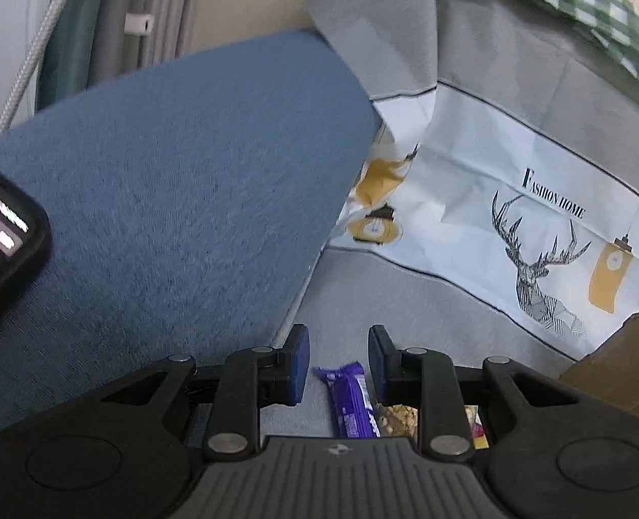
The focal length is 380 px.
Locate a deer-print cover with one point. It may not be in the frame, in which case answer "unknown". Answer: x=539, y=259
Judge whether the purple snack bar lies more than 380 mm away from the camera. Write 1 for yes and 0 for no. It may not be in the frame, in which case answer "unknown". Answer: 0
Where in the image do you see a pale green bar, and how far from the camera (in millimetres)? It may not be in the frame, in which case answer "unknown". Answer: unknown
between the nut pack and the surface at x=428, y=313 which is further from camera
Reply in plain English. It may not be in the frame, in which case answer "unknown". Answer: Farther: the surface at x=428, y=313
camera to the green checked cloth distance pls
Reply in plain English. It may not be in the frame, in which case answer "unknown". Answer: About 321 mm.
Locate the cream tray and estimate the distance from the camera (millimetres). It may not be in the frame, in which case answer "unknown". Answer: unknown
